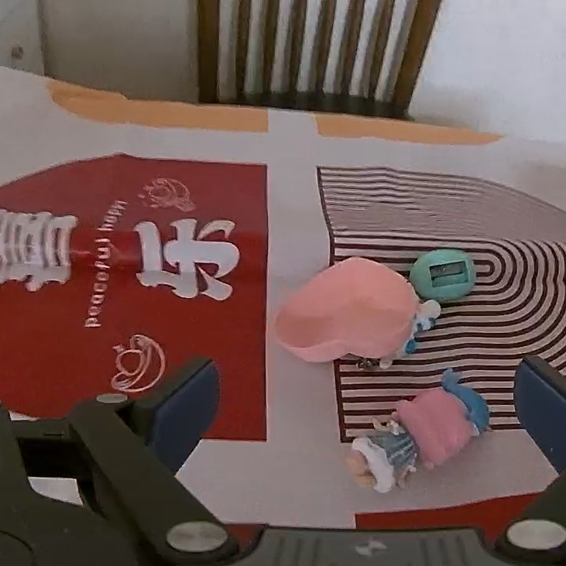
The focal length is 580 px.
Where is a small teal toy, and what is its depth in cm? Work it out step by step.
Position in the image: (444, 275)
Opposite edges: (442, 248), (442, 302)
Size in pixels = 302 - 248 = 54 px
True size ≈ 3.2 cm
Distance = focal length × true size / size in pixels = 580 × 3.2 / 54 = 34.4 cm
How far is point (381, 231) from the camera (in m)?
0.371
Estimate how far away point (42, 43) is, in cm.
96.6
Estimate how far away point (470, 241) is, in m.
0.372
